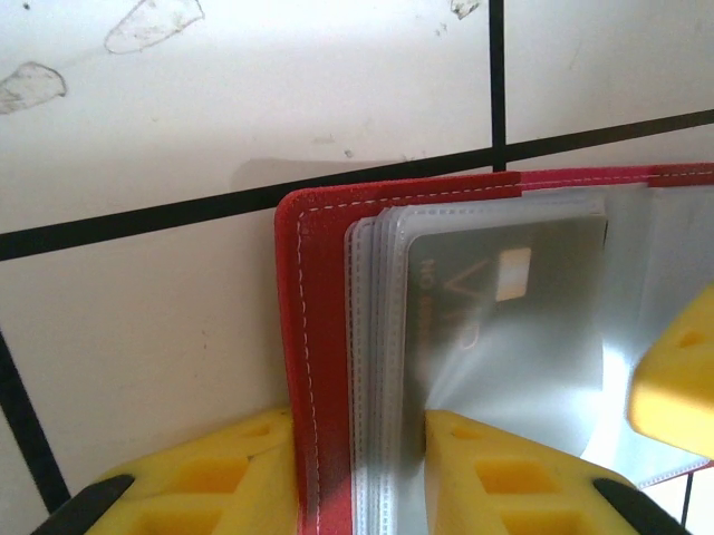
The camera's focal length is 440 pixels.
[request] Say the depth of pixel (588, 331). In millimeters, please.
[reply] About 110 mm.
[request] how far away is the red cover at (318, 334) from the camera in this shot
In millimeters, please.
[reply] About 81 mm.
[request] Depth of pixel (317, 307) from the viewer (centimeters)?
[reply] About 7.9 cm.
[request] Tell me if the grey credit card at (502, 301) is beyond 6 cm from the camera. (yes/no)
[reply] Yes.
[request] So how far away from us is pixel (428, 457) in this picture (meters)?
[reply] About 0.081 m.
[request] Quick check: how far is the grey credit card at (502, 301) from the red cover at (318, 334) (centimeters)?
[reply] About 4.1 cm.
